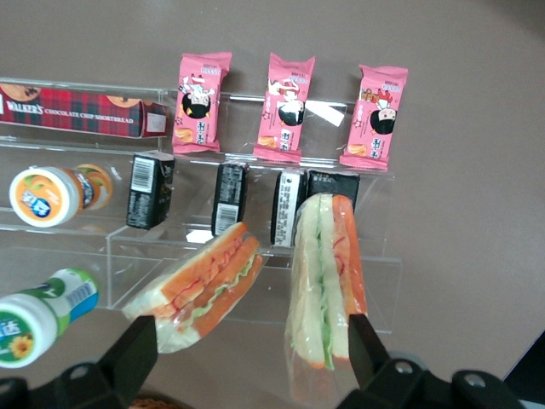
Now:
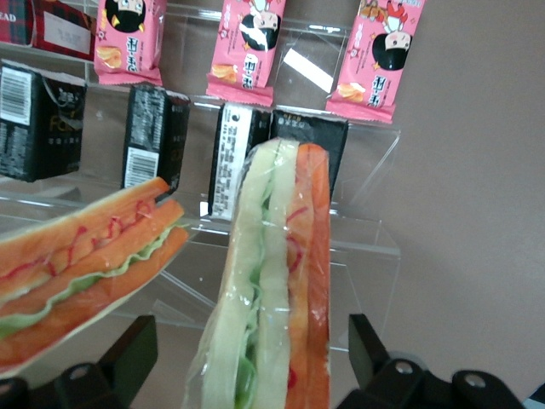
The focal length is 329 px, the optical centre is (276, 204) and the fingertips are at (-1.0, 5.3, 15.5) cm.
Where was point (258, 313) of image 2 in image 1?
[326, 299]
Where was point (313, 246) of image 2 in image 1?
[351, 259]
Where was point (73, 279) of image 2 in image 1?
[215, 288]
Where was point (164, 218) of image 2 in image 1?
[250, 249]
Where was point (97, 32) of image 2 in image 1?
[175, 119]
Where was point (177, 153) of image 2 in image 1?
[245, 203]
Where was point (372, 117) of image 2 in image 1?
[373, 165]
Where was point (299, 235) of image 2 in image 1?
[342, 254]
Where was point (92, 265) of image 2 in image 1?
[221, 280]
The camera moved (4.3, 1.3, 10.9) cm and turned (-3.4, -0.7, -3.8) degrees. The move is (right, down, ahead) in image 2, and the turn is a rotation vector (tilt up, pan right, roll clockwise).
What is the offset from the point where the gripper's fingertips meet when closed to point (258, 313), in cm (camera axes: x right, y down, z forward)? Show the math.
In image 1: (326, 299)
Lens distortion: small
Without the rotation = (326, 299) rotated by (3.4, 0.7, 3.8) degrees = (324, 282)
Disparity in x = 324 − 258 = 66 px
Pixels from centre = 324 − 276 = 48 px
Depth = (focal length × move right − pixels from centre × move ahead) / disparity = (329 × 4.3 − 48 × 10.9) / 66 = (1414.7 − 523.2) / 66 = 891.5 / 66 = 13.5 cm
Right of the camera = (x − centre x) × depth / focal length = (258 − 276) × 13.5 / 329 = -0.7 cm
Down from the camera = (y − centre y) × depth / focal length = (313 − 204) × 13.5 / 329 = 4.5 cm
Offset = (right, down, depth) − fingertips = (-0.7, 4.5, 13.5) − (-1.0, 5.3, 15.5) = (0.3, -0.8, -2.0) cm
Between the fingers? maybe
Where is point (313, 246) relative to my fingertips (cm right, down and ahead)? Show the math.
In image 1: (351, 259)
Lens distortion: small
Without the rotation = (351, 259) rotated by (3.4, 0.7, 3.8) degrees = (351, 244)
Disparity in x = 351 − 313 = 38 px
Pixels from centre = 351 − 276 = 75 px
Depth = (focal length × move right − pixels from centre × move ahead) / disparity = (329 × 4.3 − 75 × 10.9) / 38 = (1414.7 − 817.5) / 38 = 597.2 / 38 = 15.7 cm
Right of the camera = (x − centre x) × depth / focal length = (313 − 276) × 15.7 / 329 = 1.8 cm
Down from the camera = (y − centre y) × depth / focal length = (246 − 204) × 15.7 / 329 = 2.0 cm
Offset = (right, down, depth) − fingertips = (1.8, 2.0, 15.7) − (-1.0, 5.3, 15.5) = (2.8, -3.3, 0.2) cm
Between the fingers? no
